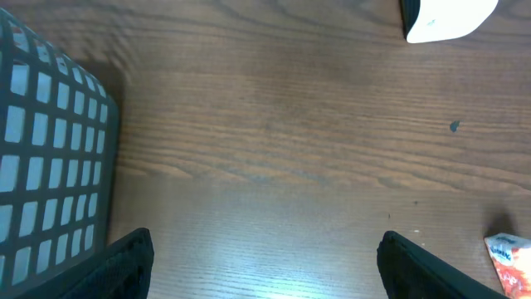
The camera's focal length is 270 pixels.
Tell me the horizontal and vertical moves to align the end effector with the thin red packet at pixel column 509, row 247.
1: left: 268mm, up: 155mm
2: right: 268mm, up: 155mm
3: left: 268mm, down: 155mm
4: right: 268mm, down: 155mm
4
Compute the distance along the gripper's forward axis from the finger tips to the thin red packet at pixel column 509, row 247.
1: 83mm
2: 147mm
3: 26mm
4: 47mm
2
